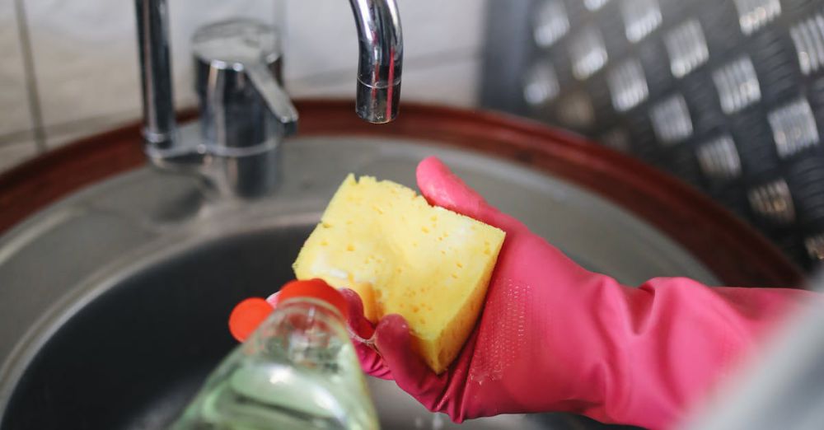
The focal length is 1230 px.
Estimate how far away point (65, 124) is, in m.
0.69
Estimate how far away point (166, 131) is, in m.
0.65
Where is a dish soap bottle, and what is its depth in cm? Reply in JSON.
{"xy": [287, 368], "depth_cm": 44.9}
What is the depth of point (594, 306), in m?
0.55
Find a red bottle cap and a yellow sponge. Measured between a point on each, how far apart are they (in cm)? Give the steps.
Red bottle cap: pixel (288, 292), depth ~ 45.9 cm
Yellow sponge: pixel (405, 262), depth ~ 53.8 cm
Offset across the image ~ 4.4 cm
Depth offset = 53.8 - 45.9 = 7.9 cm
Distance = sqrt(offset across the image**2 + depth offset**2) = sqrt(4.4**2 + 7.9**2) = 9.0 cm
